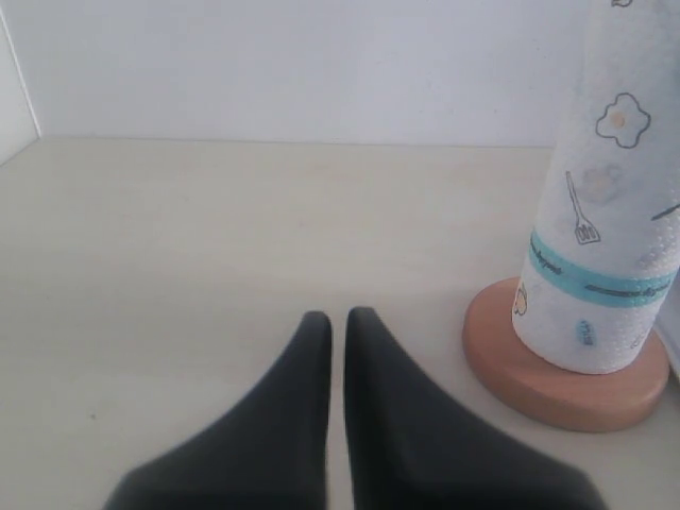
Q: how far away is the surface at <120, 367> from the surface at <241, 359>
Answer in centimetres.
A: 8.1 centimetres
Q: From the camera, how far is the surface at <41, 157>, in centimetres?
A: 65.4 centimetres
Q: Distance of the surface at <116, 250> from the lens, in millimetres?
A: 475 millimetres
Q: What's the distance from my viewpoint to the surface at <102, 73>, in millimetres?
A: 654 millimetres
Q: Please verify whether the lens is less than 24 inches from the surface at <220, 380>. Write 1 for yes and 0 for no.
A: 1
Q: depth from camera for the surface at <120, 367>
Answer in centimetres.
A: 35.4 centimetres
